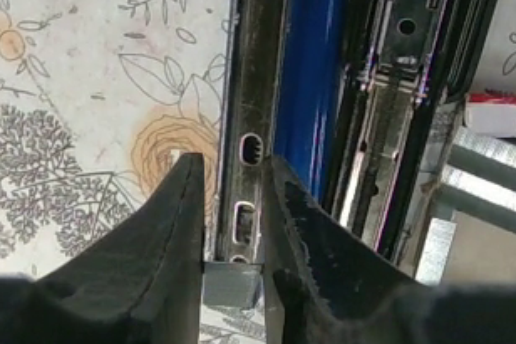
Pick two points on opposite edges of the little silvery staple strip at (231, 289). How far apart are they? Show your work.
Real size ~ 1.0 cm
Edge pixels: (231, 307), (233, 262)
Size in pixels = sqrt((233 - 231)**2 + (307 - 262)**2) = 45 px
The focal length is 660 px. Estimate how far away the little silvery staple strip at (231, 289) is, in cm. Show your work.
Distance = focal length * real size / size in pixels = 660 * 1.0 / 45 = 14.7 cm
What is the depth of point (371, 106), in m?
0.170
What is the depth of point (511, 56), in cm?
17.9
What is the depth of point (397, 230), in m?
0.185
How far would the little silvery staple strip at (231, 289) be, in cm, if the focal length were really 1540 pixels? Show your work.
Distance = focal length * real size / size in pixels = 1540 * 1.0 / 45 = 34.2 cm
